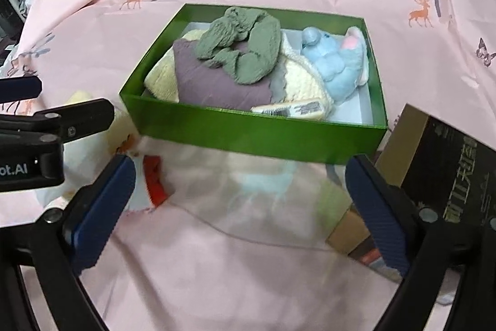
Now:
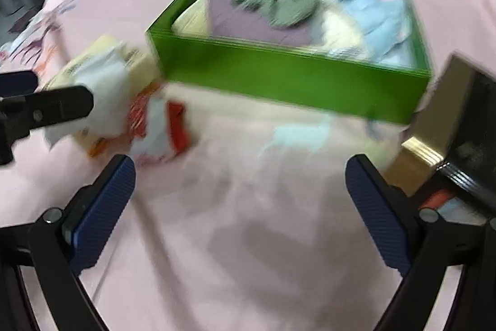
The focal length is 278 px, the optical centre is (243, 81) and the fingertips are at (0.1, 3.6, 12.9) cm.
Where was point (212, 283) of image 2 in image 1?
[198, 316]
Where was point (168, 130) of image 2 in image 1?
[145, 184]
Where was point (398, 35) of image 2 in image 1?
[358, 81]
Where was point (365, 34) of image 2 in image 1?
[325, 83]
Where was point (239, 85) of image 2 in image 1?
[208, 139]
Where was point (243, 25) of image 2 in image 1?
[209, 82]
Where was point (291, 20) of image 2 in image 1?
[253, 78]
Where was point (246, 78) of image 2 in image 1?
[214, 134]
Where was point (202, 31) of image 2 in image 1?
[171, 87]
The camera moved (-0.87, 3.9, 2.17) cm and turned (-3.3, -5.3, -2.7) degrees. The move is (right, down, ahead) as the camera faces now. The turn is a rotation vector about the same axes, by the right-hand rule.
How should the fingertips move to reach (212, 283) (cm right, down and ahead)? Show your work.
In image 1: (198, 316)
Lens distortion: too large to triangulate
Depth ≈ 15.4 cm
Right of the camera ≈ -2.2 cm
Down from the camera ≈ 14.0 cm
From the fingertips = (right, down, depth) - fingertips = (-2.2, 14.0, 15.4) - (0.1, 3.6, 12.9) = (-2.3, 10.4, 2.5) cm
Between the fingers? no
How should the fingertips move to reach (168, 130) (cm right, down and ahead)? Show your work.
In image 1: (145, 184)
Lens distortion: too large to triangulate
Depth ≈ 22.3 cm
Right of the camera ≈ -6.3 cm
Down from the camera ≈ 4.1 cm
From the fingertips = (right, down, depth) - fingertips = (-6.3, 4.1, 22.3) - (0.1, 3.6, 12.9) = (-6.4, 0.5, 9.4) cm
Between the fingers? no
